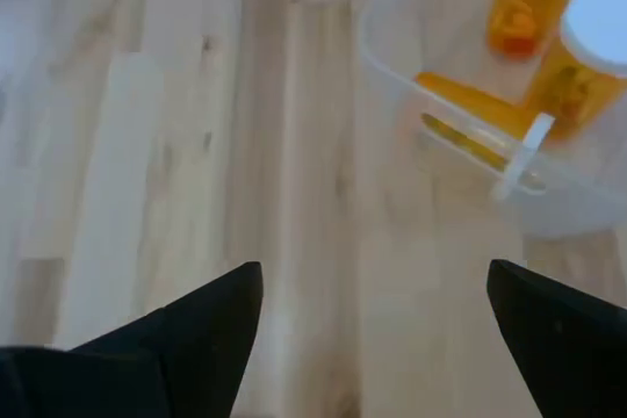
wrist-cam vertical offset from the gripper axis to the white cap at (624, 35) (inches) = 2.8 up
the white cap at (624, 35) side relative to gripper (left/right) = right
